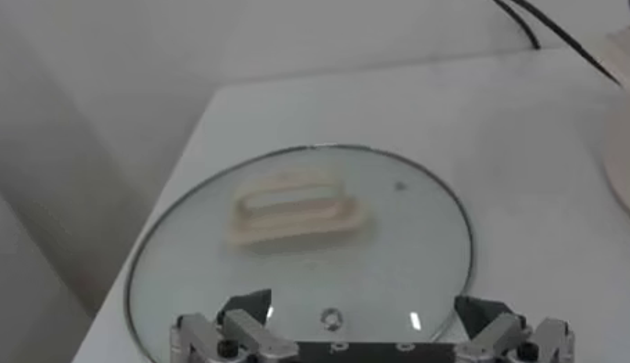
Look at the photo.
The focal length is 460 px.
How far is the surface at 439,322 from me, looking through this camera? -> roughly 298 mm
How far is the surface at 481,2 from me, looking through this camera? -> roughly 587 mm
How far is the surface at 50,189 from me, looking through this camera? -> roughly 804 mm
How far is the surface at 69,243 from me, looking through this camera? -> roughly 894 mm
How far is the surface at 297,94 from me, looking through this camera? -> roughly 612 mm
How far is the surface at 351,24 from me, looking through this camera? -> roughly 611 mm
